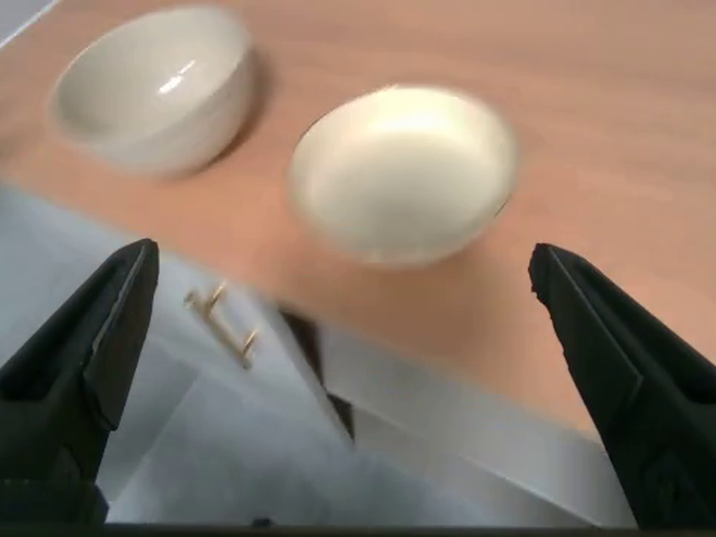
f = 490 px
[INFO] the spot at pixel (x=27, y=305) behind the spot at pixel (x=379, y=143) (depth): 341 millimeters
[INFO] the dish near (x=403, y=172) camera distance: 329 millimeters
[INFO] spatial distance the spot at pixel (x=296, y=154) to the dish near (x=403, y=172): 72 millimeters
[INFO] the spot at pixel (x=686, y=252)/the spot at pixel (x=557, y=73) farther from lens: the spot at pixel (x=557, y=73)
